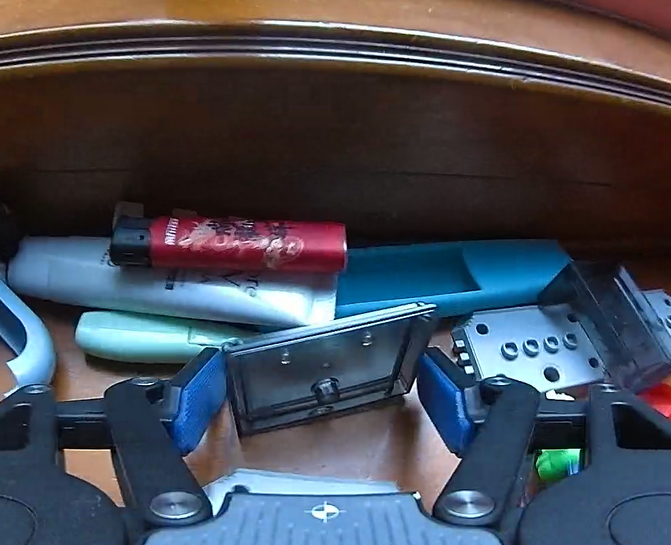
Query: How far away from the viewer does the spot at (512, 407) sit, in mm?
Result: I'd estimate 91 mm.
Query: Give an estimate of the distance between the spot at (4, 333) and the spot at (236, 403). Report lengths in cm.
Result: The distance is about 10.0 cm.
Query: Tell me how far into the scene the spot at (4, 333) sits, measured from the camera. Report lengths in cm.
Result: Roughly 15.7 cm from the viewpoint.
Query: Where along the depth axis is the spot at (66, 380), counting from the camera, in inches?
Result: About 6.2 in.
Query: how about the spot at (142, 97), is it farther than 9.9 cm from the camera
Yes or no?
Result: Yes
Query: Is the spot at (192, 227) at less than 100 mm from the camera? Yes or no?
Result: No
